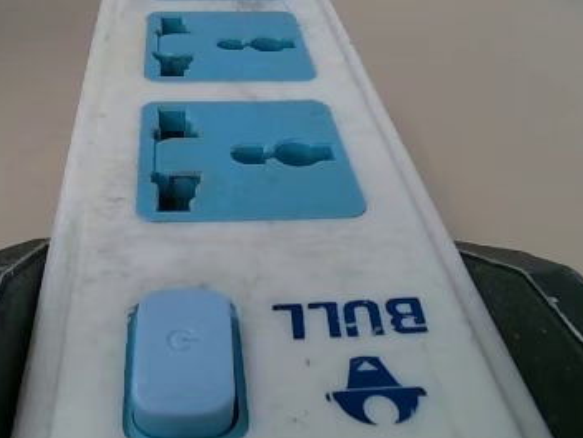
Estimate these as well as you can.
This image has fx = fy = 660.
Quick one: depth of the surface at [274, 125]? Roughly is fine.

4 inches

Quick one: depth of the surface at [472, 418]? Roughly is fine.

3 inches

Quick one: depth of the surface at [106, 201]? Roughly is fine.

4 inches

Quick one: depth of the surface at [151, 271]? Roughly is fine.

3 inches

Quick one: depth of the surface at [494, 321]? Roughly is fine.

3 inches

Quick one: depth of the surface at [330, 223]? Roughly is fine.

4 inches

